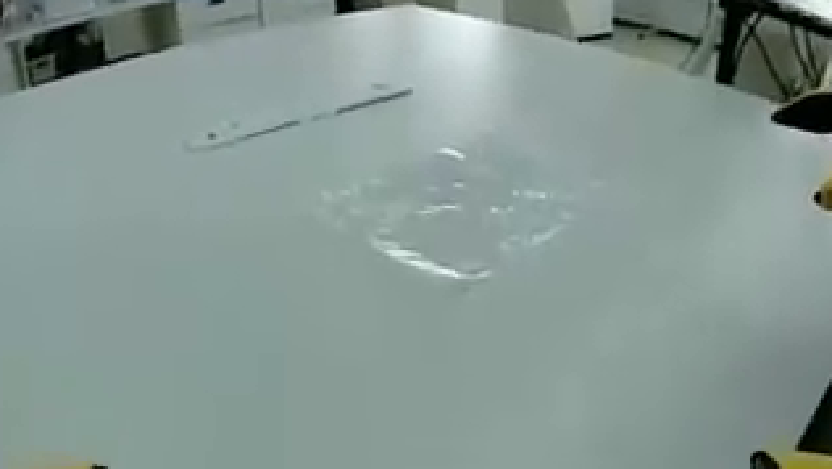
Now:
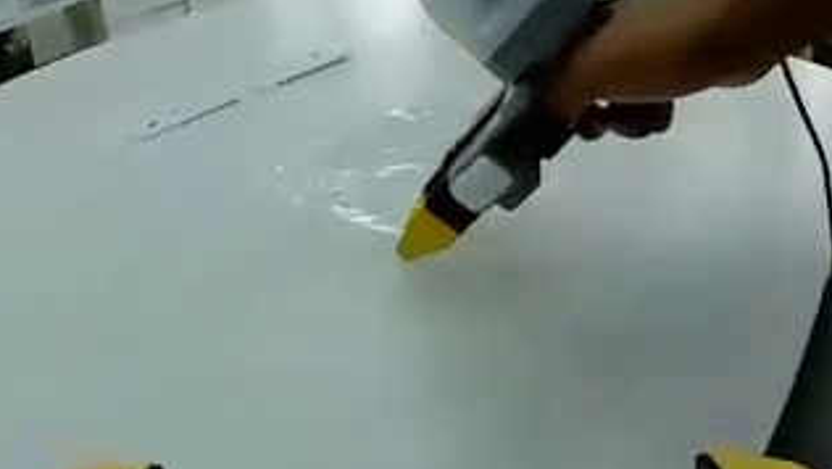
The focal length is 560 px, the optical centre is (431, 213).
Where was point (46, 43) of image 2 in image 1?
[118, 40]
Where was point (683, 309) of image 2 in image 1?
[696, 375]
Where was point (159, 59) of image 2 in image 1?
[226, 72]
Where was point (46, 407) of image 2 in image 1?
[71, 389]
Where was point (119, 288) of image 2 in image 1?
[158, 289]
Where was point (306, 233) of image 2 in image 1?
[343, 260]
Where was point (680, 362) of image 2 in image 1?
[684, 427]
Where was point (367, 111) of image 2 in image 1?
[419, 148]
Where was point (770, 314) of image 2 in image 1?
[782, 389]
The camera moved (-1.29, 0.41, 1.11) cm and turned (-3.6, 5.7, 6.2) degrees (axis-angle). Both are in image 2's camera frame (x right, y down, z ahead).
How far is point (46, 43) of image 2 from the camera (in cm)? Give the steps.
Same point in image 1: (118, 40)
Lens distortion: too large to triangulate
Estimated depth ≈ 326.7 cm
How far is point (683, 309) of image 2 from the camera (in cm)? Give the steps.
Same point in image 1: (696, 375)
Lens distortion: too large to triangulate
Estimated depth ≈ 29.4 cm
